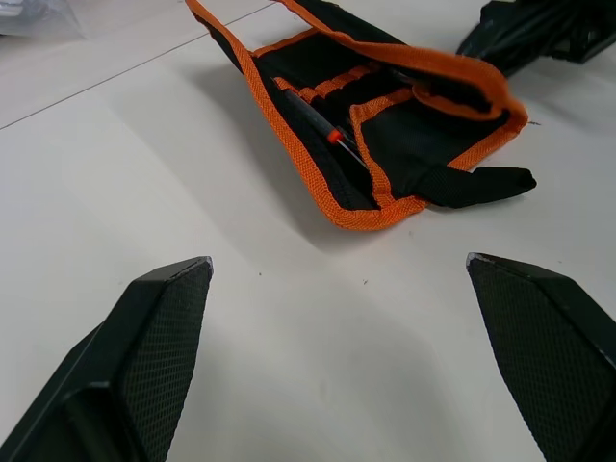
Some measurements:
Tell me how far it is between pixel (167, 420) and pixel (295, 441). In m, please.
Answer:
Close to 0.063 m.
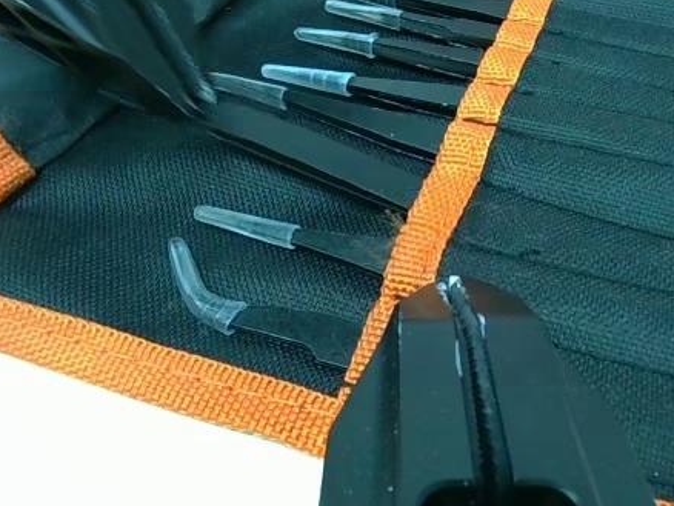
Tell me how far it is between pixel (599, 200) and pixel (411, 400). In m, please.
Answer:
Close to 0.072 m.
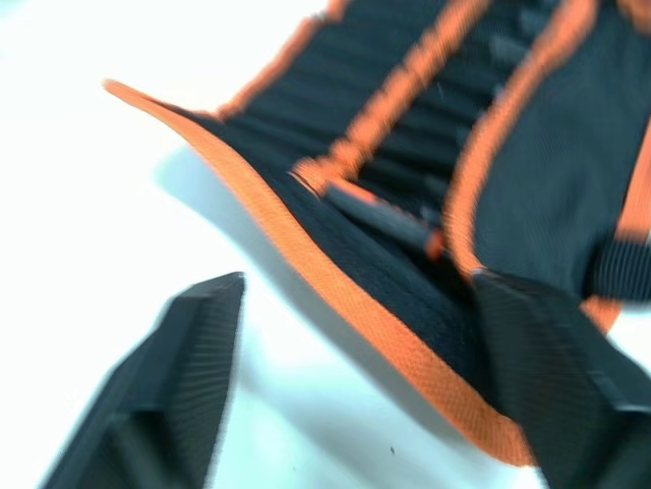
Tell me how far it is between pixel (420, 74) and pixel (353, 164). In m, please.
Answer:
Close to 0.060 m.
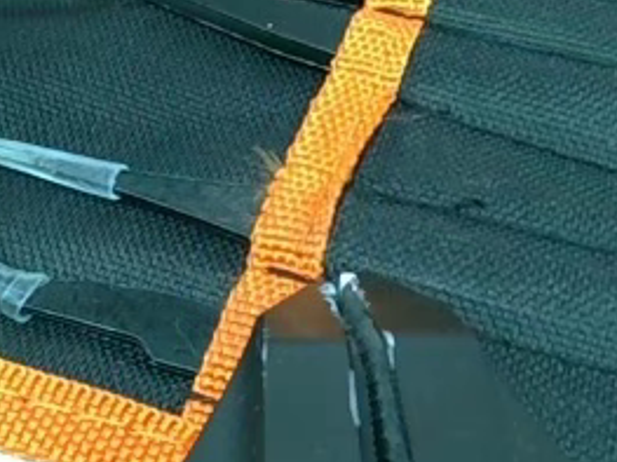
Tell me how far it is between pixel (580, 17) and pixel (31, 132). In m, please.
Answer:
Close to 0.082 m.
